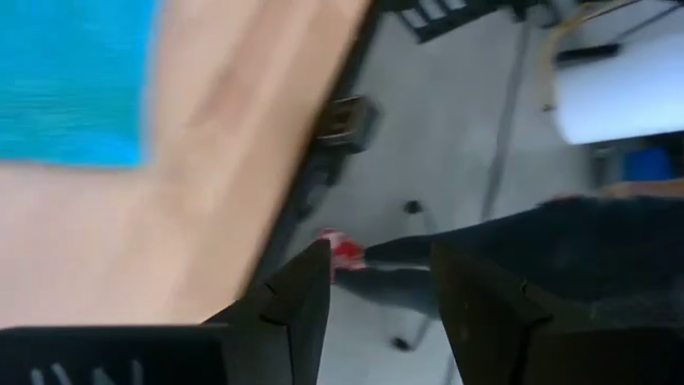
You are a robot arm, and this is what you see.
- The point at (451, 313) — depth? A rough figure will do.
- about 3 in
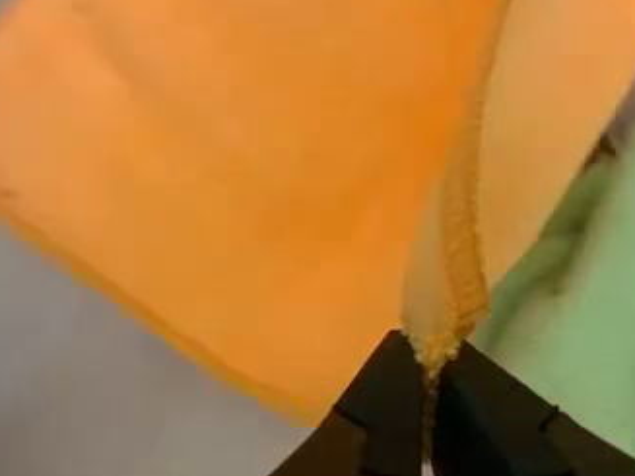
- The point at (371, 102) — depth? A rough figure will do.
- about 9 in
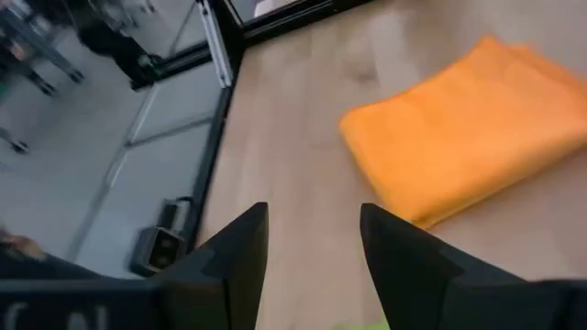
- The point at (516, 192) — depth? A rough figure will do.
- about 9 in
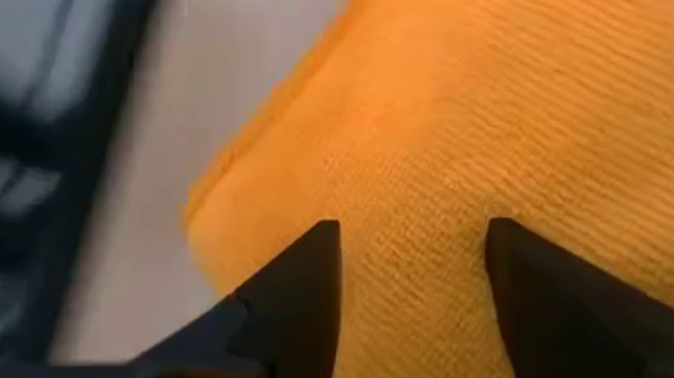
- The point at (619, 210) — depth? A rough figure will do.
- about 4 in
